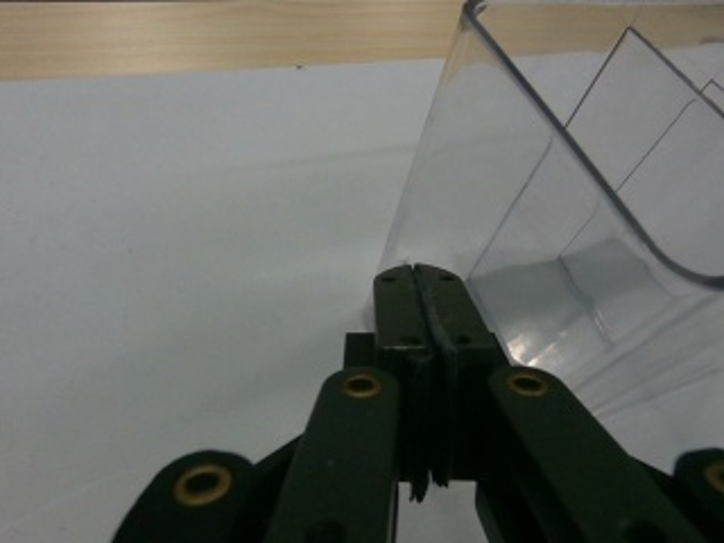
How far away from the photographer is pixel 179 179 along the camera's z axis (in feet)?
0.590

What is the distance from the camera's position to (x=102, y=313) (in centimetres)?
14.6

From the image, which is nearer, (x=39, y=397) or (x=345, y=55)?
(x=39, y=397)

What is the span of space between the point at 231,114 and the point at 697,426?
0.684 feet

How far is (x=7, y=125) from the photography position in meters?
0.179

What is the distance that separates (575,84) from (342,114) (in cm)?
9.8

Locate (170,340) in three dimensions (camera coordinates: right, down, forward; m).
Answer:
(-0.056, 0.020, 0.145)

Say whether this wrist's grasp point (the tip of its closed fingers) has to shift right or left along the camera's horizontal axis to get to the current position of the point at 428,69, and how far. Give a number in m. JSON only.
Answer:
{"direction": "right", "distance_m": 0.023}

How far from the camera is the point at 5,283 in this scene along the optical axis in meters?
0.145

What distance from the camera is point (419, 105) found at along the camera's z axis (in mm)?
234

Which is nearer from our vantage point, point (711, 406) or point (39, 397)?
point (39, 397)

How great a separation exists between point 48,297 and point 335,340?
8.6 centimetres

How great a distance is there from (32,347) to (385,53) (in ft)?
0.791

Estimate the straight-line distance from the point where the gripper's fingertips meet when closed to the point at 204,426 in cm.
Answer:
6.7

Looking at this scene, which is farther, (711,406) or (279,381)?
(711,406)

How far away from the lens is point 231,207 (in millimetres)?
177

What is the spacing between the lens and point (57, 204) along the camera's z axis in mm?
164

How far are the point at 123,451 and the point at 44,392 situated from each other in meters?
0.027

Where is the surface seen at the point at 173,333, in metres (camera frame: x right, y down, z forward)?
(-0.056, 0.018, 0.146)

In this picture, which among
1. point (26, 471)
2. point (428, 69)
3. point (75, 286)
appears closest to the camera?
point (26, 471)

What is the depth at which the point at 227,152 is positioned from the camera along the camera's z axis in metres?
0.192

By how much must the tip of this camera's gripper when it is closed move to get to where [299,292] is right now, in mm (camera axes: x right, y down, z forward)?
(-33, -1, 49)

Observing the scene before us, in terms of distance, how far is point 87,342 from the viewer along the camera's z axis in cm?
14.0

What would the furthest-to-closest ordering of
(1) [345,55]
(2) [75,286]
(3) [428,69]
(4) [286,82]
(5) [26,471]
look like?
1. (1) [345,55]
2. (3) [428,69]
3. (4) [286,82]
4. (2) [75,286]
5. (5) [26,471]

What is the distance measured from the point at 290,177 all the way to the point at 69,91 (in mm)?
95

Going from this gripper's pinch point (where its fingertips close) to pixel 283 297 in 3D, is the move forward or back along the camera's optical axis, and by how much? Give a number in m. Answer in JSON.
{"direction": "forward", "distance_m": 0.047}

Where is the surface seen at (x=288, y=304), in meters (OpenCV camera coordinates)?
(-0.024, 0.011, 0.159)
